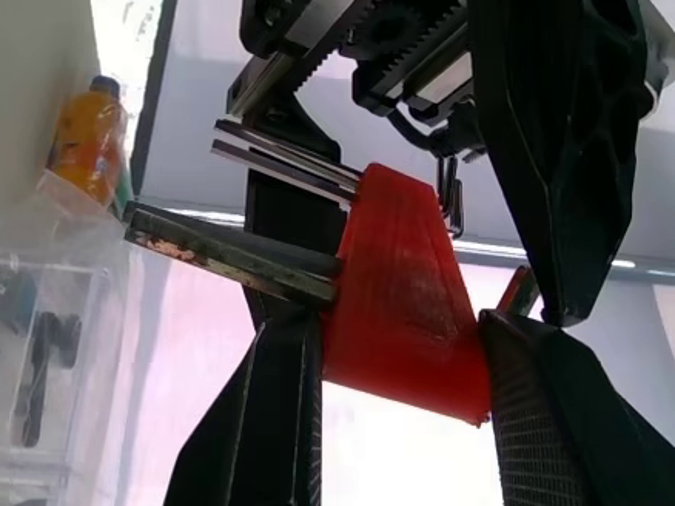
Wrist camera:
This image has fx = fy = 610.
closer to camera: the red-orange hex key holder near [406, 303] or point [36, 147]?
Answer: The red-orange hex key holder near [406, 303].
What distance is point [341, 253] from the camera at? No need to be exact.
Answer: 11 cm.
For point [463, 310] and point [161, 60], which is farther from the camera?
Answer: Point [161, 60].
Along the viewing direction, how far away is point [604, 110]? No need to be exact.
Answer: 10 cm.
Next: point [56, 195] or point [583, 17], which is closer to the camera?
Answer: Point [583, 17].
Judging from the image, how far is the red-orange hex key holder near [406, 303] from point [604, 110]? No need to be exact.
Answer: 4 cm.
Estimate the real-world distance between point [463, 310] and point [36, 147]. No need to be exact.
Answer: 48 cm.
